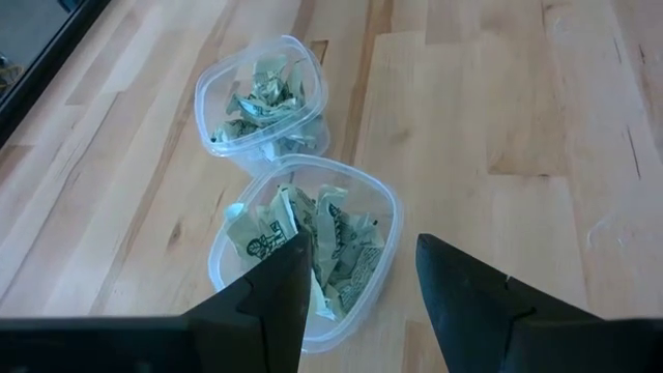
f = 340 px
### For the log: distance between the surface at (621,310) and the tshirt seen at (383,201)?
Not in the image.

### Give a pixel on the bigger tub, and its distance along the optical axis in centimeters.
(340,251), 17.0 centimetres

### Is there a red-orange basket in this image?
No.

